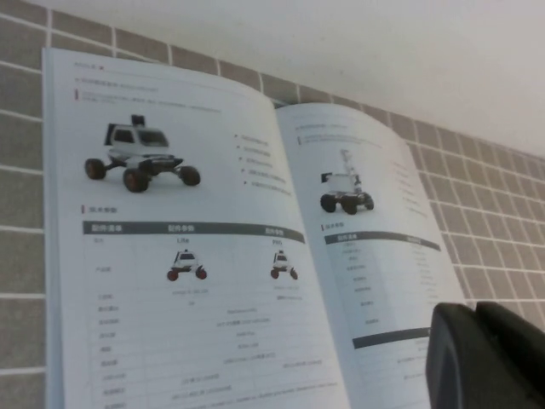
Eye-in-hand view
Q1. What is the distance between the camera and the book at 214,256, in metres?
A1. Around 0.365 metres.

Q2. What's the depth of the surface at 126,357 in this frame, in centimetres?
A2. I'd estimate 30.1 centimetres.

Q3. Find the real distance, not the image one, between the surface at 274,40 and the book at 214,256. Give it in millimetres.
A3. They're about 205 millimetres apart.

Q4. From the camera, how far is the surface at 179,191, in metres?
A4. The depth is 0.377 metres.

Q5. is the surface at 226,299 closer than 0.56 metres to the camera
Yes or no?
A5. Yes.

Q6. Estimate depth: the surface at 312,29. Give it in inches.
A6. Around 17.5 inches.

